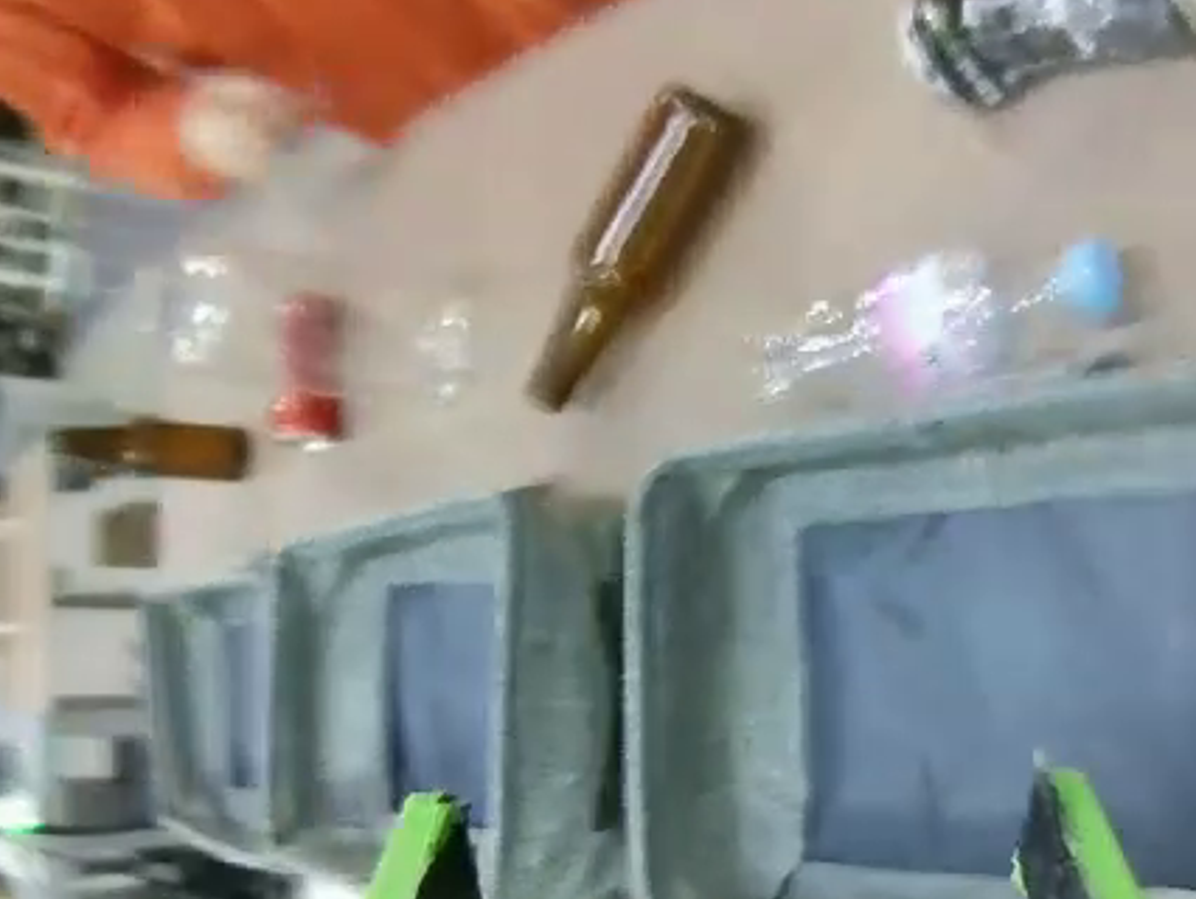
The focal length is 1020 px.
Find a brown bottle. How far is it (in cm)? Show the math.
Pixel: (638, 240)
Edges: (584, 228), (672, 277)
Span in the image = √((672 − 584)² + (277 − 228)²) = 101 px
Real span ≈ 5.7 cm
Depth = focal length × real span / span in the image = 1020 × 5.7 / 101 = 57.6 cm
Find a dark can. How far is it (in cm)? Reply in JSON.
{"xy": [1057, 9], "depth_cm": 37.2}
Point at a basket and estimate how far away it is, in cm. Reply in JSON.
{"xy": [692, 686], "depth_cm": 47.4}
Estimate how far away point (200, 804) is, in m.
0.867
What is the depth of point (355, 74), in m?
0.711
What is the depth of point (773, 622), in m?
0.488
